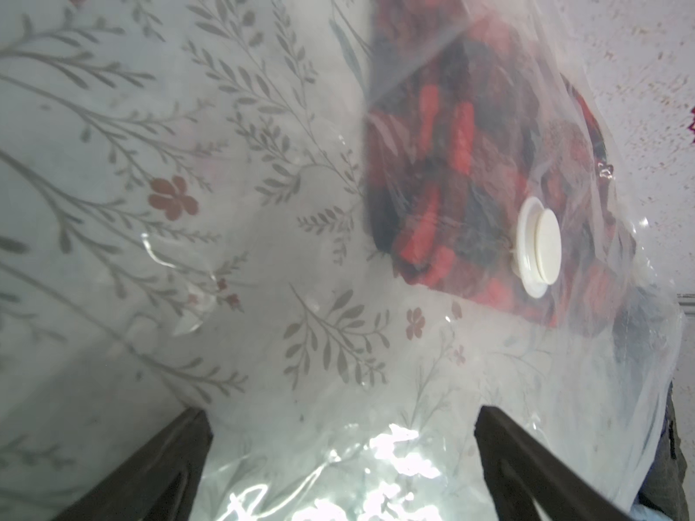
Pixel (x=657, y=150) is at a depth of 38.5 cm.
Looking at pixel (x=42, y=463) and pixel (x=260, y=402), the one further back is pixel (x=260, y=402).
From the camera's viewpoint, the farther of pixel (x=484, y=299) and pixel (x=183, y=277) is pixel (x=484, y=299).
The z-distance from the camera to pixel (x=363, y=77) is 14.3 cm.
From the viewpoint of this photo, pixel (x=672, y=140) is 36.9 cm away.
